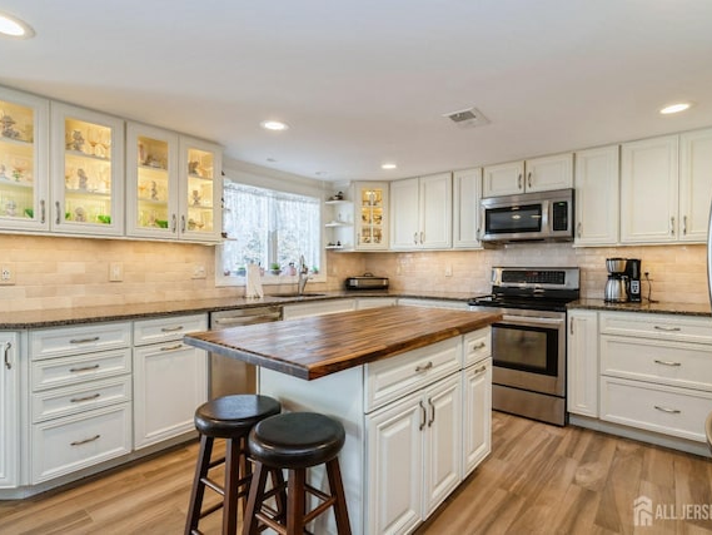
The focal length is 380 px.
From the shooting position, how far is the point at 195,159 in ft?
10.7

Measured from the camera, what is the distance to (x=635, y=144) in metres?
3.07

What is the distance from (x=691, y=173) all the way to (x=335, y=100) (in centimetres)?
273

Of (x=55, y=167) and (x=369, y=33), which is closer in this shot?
(x=369, y=33)

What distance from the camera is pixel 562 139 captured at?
10.0 ft

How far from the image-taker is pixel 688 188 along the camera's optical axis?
2862 millimetres

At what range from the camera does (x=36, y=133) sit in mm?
2398

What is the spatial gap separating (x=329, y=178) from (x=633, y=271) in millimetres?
3213

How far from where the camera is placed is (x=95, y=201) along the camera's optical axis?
2721 mm

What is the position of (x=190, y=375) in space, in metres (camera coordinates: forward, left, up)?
(2.74, 1.17, -0.76)

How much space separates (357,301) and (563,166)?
94.0 inches

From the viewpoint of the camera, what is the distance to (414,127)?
2832 millimetres

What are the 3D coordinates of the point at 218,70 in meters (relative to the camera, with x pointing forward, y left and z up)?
(2.06, 0.73, 1.05)

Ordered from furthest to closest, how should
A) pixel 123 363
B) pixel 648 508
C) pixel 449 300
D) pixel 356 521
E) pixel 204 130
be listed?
pixel 449 300 → pixel 204 130 → pixel 123 363 → pixel 648 508 → pixel 356 521

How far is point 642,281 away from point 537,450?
5.88 ft

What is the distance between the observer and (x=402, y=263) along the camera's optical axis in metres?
4.95

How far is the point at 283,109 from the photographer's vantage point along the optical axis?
8.39 ft

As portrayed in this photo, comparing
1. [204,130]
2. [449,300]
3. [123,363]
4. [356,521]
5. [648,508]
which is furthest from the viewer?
[449,300]

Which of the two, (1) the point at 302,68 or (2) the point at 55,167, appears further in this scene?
(2) the point at 55,167

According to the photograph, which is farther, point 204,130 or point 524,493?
point 204,130

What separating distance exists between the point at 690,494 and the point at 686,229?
186cm

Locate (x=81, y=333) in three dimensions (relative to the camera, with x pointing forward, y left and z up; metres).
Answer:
(2.27, 1.59, -0.39)

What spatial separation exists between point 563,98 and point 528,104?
20 centimetres
